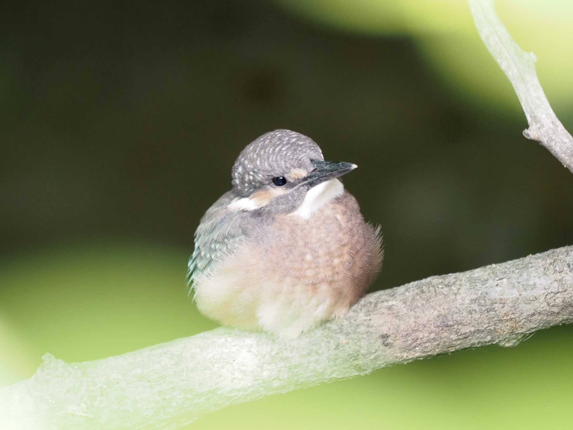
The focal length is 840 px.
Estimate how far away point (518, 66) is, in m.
0.286
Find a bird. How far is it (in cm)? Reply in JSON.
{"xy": [283, 241], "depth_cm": 31.8}
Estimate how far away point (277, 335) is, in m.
0.317
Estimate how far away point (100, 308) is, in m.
0.363
